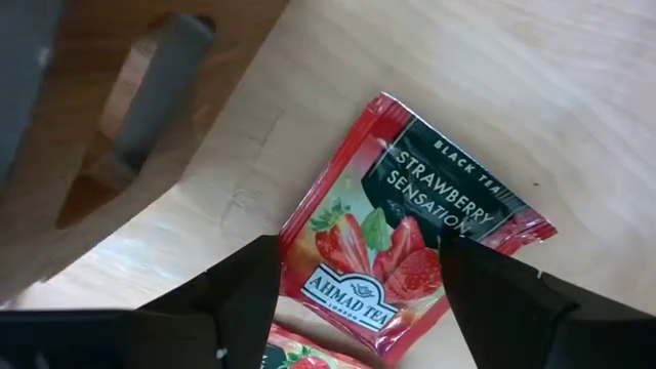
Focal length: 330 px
Q: Operator check: the red strawberry tea sachet located at column 410, row 241 left or right of TCP?
A: right
